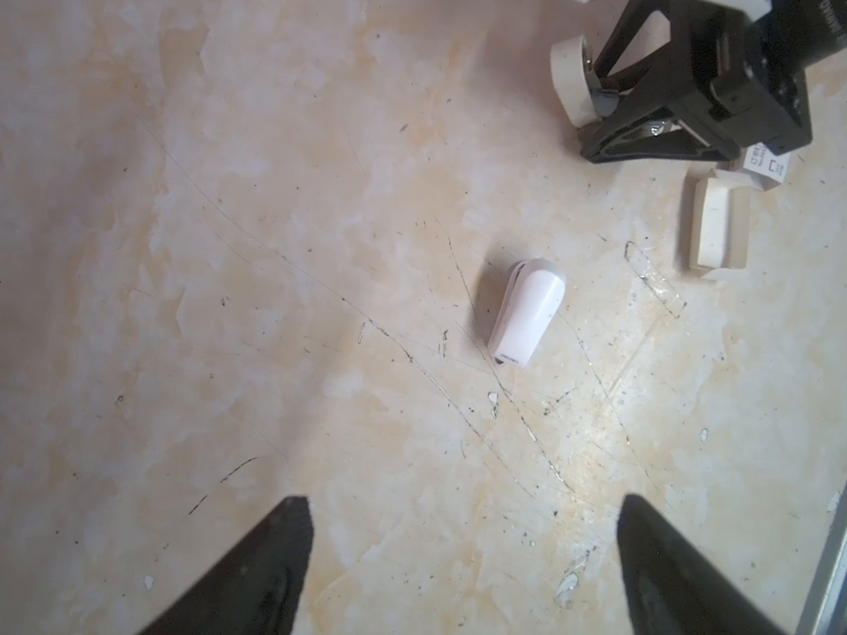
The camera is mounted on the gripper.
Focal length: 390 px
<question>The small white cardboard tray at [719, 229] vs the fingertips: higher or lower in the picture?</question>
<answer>higher</answer>
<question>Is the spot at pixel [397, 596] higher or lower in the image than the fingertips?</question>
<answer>lower</answer>
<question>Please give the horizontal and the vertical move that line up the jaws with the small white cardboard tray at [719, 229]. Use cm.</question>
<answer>17.7 cm to the right, 0.7 cm up</answer>
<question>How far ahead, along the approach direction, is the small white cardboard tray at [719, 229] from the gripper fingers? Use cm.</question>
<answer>roughly 19.3 cm</answer>
